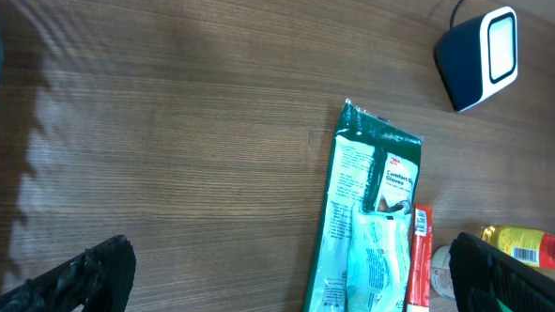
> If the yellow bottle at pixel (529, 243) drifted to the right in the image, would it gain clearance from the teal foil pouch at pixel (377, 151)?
Yes.
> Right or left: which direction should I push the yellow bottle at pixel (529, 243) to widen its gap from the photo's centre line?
Right.
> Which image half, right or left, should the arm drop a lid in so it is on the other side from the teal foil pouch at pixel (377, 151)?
Left.
